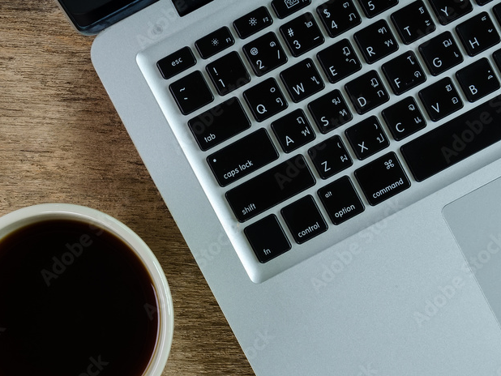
Measure longest side of the shift key at (270, 188).
1.4 inches.

I'd like the distance from the camera to the shift key at (270, 188).
12.0 inches.

